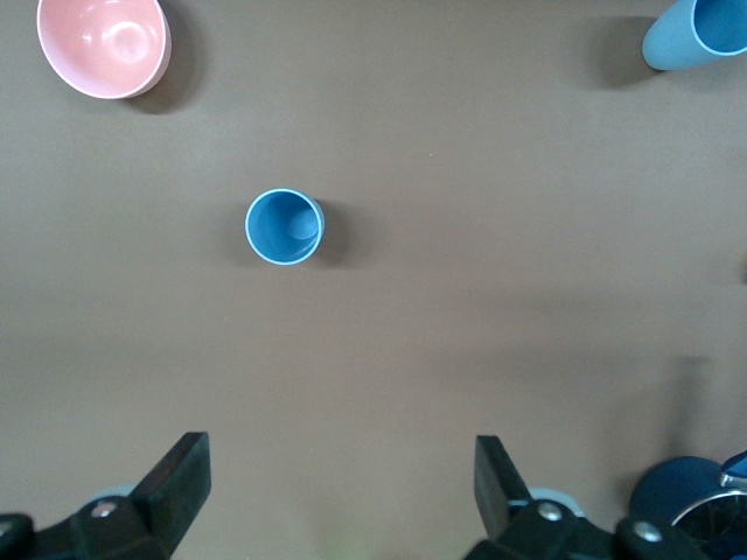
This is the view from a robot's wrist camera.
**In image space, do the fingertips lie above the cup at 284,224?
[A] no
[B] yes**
A

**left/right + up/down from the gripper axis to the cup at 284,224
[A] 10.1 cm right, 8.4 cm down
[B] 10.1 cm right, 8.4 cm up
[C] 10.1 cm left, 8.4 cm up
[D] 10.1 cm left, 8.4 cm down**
C

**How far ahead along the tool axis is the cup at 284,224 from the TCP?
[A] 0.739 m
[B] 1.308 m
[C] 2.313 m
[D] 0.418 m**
D

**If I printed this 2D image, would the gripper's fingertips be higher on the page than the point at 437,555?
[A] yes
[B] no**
A

